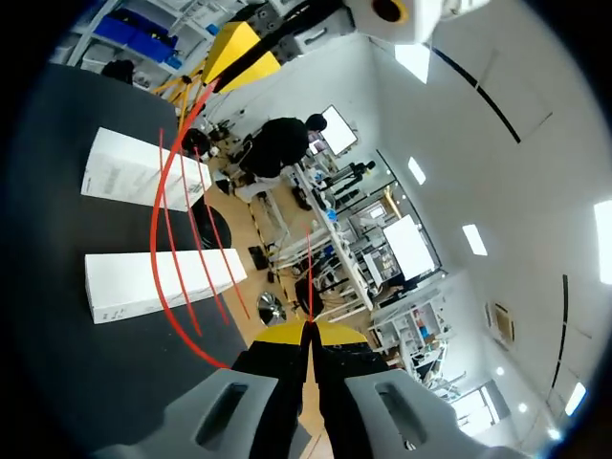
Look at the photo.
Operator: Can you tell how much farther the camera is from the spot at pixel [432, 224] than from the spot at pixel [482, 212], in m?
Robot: 2.62
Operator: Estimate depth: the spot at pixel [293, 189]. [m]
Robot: 3.98
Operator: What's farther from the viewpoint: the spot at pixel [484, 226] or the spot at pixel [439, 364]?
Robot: spot at pixel [484, 226]
